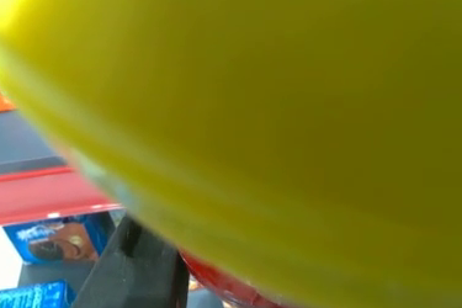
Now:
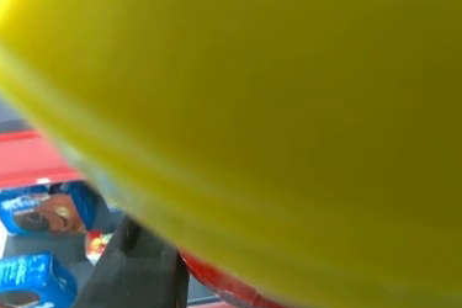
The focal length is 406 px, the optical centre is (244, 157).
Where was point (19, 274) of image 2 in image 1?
[35, 302]
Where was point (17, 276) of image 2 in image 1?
[33, 304]
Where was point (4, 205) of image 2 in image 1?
[20, 234]
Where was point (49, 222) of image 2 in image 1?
[63, 250]
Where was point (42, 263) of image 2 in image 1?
[57, 290]
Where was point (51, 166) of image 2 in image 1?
[68, 200]
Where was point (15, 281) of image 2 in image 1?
out of view
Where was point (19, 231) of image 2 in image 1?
[34, 259]
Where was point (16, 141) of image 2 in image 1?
[40, 177]
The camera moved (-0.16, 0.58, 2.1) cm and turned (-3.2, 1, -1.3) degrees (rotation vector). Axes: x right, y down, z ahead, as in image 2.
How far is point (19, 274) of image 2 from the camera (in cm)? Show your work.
Same point in image 1: (35, 302)
Lens distortion: small
With the camera's turn undone = (35, 302) rotated by (3.2, -1, 1.3) degrees = (27, 273)
Disparity in x = 27 - 19 = 8 px, too small to triangulate
Estimated depth: about 53.1 cm
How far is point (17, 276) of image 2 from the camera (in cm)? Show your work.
Same point in image 1: (33, 304)
Lens distortion: small
With the camera's turn undone = (33, 304) rotated by (3.2, -1, 1.3) degrees = (25, 275)
Disparity in x = 25 - 17 = 8 px, too small to triangulate
Estimated depth: about 53.0 cm
